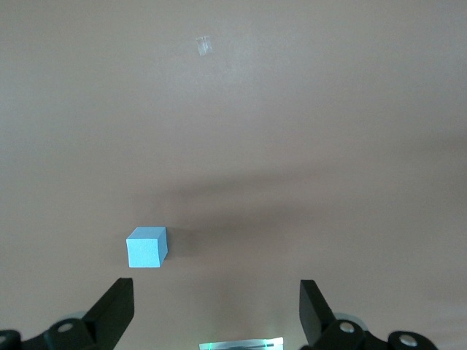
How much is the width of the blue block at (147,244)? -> 80 millimeters.
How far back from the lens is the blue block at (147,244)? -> 524 millimeters.
